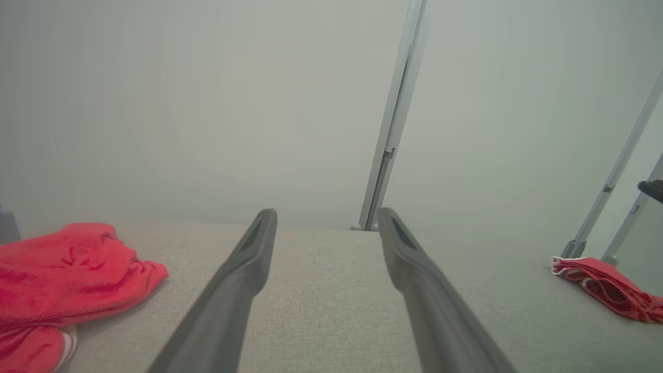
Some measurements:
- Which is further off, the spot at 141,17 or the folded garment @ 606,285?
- the spot at 141,17
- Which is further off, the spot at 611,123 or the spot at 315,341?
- the spot at 611,123
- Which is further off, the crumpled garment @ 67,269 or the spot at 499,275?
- the spot at 499,275
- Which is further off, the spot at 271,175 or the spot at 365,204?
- the spot at 365,204
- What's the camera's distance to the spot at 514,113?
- about 804 mm
